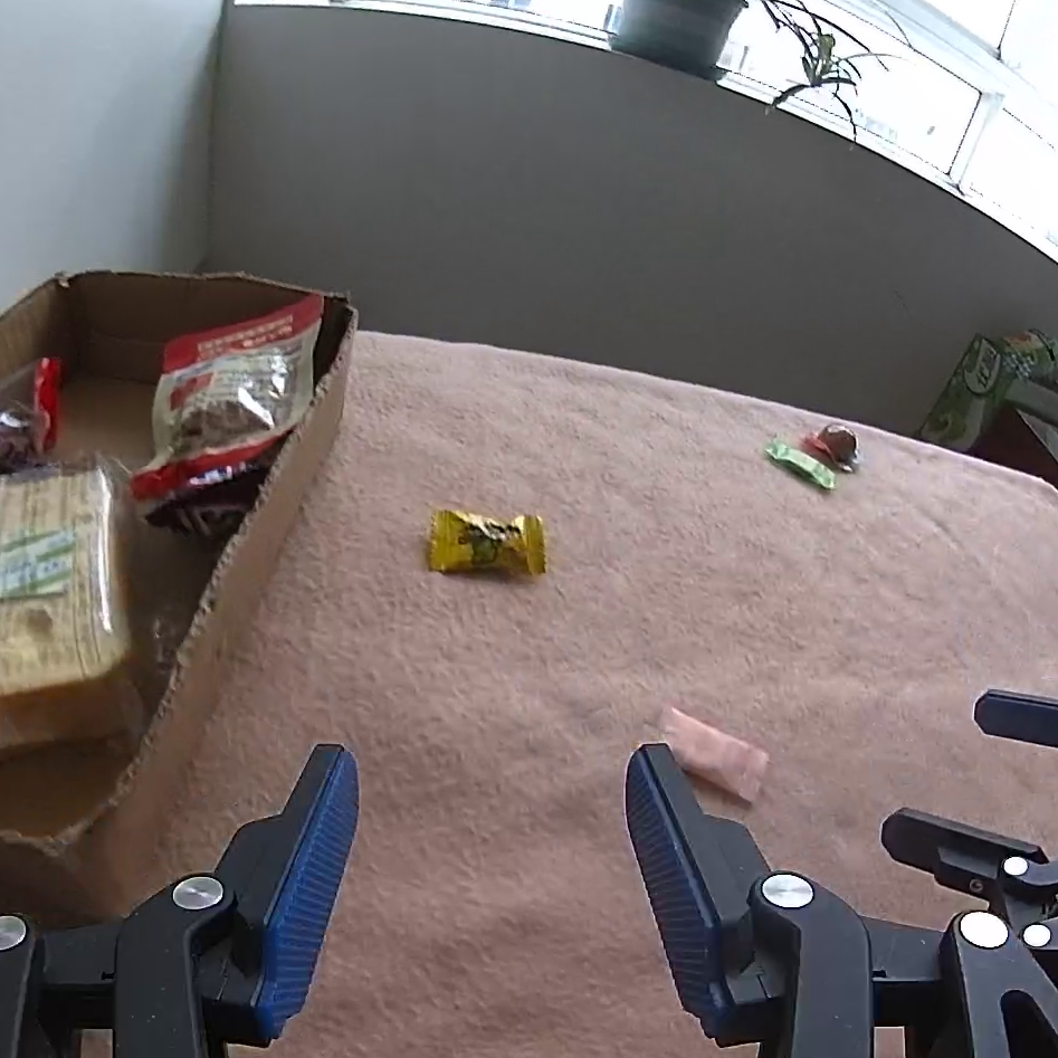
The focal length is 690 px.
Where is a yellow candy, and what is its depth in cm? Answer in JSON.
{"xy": [486, 545], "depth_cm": 27.0}
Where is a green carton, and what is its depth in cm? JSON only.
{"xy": [998, 378], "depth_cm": 78.7}
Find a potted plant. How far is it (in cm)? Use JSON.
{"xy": [674, 9], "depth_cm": 52.7}
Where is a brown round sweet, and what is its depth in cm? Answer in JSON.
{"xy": [838, 445], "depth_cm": 39.5}
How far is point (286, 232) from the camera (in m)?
0.694
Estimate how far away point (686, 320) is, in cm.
81.8
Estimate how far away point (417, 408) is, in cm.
33.7
